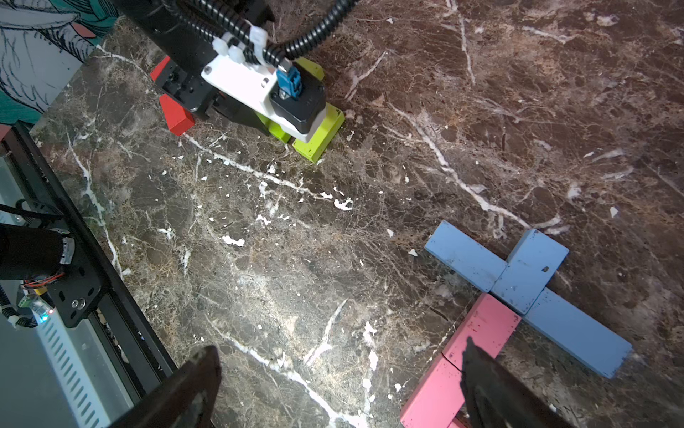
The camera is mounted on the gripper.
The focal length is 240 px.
Question: How far must you still advance to be level with the pink block seen at (481, 326)?
(a) 3.0 inches
(b) 4.6 inches
Answer: (a)

Question: State the lateral offset of the pink block seen at (481, 326) with respect to the gripper tips.
(a) right by 4.5 inches
(b) left by 4.5 inches
Answer: (a)

